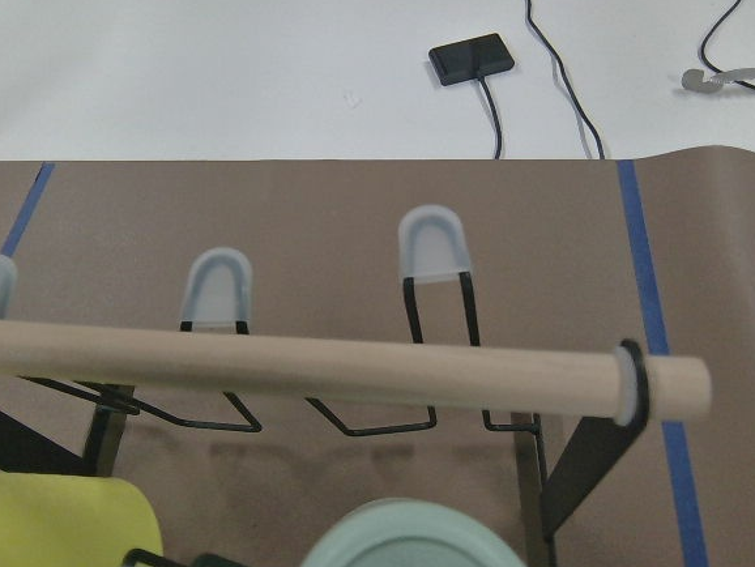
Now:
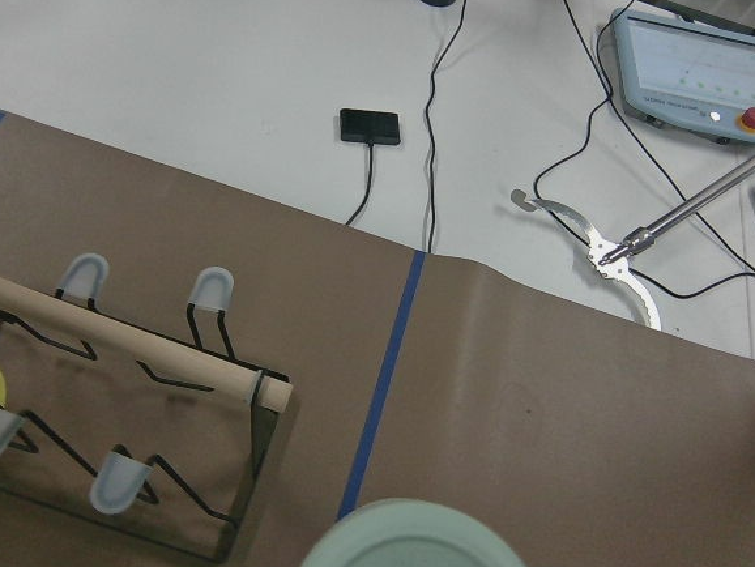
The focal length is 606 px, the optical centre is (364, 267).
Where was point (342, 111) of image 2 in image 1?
[432, 52]
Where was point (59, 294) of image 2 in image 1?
[187, 328]
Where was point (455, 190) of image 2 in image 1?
[606, 94]
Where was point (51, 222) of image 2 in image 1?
[145, 271]
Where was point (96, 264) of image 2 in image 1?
[228, 264]
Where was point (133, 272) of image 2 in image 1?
[266, 300]
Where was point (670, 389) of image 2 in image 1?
out of view
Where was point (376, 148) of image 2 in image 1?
[489, 79]
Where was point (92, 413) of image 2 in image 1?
[277, 507]
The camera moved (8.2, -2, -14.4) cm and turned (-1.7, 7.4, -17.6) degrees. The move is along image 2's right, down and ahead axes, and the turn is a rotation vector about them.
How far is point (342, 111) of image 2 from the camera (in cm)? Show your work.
Same point in image 1: (432, 52)
Lens distortion: small
With the camera's turn undone = (432, 52) rotated by (1.7, -7.4, 17.6) degrees = (419, 54)
Parallax in x = 419 - 342 = 77 px
Pixels from centre = 419 - 364 = 55 px
Depth = (focal length * move right - pixels from centre * move ahead) / parallax = (606 * 8.2 - 55 * (-14.4)) / 77 = (4969.2 - (-792)) / 77 = 5761.2 / 77 = 74.8 cm
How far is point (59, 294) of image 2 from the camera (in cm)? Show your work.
Same point in image 1: (187, 328)
Lens distortion: small
With the camera's turn undone = (187, 328) rotated by (1.7, -7.4, 17.6) degrees = (92, 241)
Parallax in y = 241 - 294 = -53 px
Pixels from centre = 241 - 267 = -26 px
Depth = (focal length * move down - pixels from centre * move ahead) / parallax = (606 * (-2) - (-26) * (-14.4)) / (-53) = (-1212 - 374.4) / (-53) = -1586.4 / (-53) = 29.9 cm
